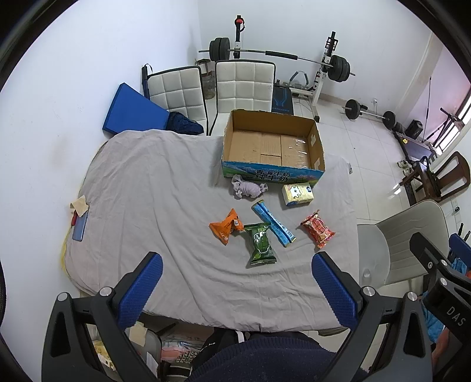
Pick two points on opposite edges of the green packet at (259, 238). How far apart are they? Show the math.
Physical size: about 11.0 cm
Endpoints: (257, 223), (263, 263)
Apparent size = sqrt((263 - 257)^2 + (263 - 223)^2) = 40 px
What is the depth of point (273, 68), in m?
0.876
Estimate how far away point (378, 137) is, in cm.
166.7
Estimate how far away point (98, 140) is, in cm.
61.5
